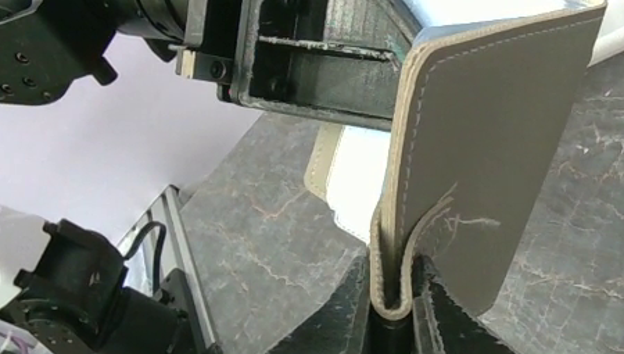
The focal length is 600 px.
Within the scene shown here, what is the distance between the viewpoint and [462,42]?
121 mm

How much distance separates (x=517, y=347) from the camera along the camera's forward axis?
29.6 centimetres

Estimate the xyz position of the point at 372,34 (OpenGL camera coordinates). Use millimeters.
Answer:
(20, 47, -197)

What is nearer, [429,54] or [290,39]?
[429,54]

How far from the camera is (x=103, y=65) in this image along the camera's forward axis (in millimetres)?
304

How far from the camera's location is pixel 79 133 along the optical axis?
78.5cm

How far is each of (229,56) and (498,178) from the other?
115 mm

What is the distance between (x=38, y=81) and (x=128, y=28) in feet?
0.172

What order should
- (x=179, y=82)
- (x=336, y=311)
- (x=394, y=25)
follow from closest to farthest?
(x=336, y=311), (x=394, y=25), (x=179, y=82)

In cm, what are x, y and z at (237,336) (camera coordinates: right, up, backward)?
(-5.9, -13.2, -50.4)

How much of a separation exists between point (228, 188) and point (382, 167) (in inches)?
19.99

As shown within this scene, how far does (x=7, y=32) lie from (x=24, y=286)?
9.33 inches

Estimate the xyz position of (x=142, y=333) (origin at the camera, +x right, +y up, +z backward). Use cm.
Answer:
(-14.0, -13.2, -52.3)

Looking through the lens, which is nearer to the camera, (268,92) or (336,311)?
(336,311)

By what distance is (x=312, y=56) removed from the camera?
0.696 feet

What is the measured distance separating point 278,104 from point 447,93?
9.6 cm

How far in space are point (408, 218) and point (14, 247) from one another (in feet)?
1.344

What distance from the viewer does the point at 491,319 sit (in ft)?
1.048

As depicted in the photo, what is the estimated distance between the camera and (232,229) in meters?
0.625

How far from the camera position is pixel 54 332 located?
48.0 cm

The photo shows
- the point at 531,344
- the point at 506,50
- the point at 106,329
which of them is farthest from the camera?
the point at 106,329

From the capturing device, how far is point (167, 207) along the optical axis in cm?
79.9

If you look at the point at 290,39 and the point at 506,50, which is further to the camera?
the point at 290,39
